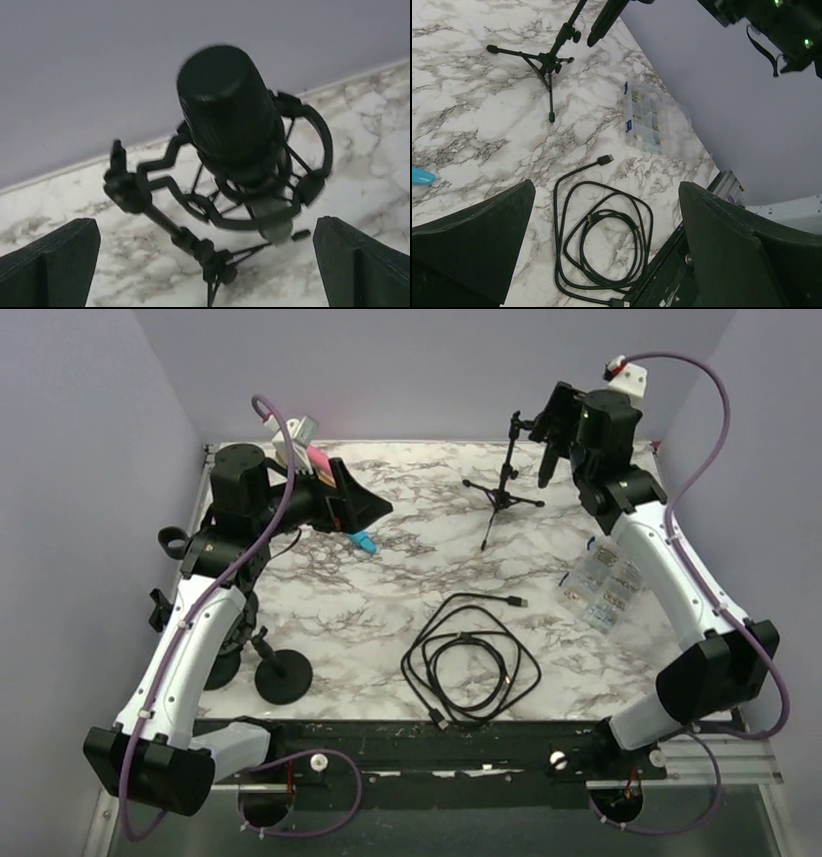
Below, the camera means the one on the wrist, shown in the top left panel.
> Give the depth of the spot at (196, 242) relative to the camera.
around 0.340 metres
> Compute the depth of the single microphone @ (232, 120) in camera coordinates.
around 0.180 metres
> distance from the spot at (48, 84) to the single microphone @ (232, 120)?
around 0.379 metres
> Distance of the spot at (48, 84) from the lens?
around 0.490 metres
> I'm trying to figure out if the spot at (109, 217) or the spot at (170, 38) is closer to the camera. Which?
the spot at (170, 38)
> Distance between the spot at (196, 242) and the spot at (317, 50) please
around 0.320 metres
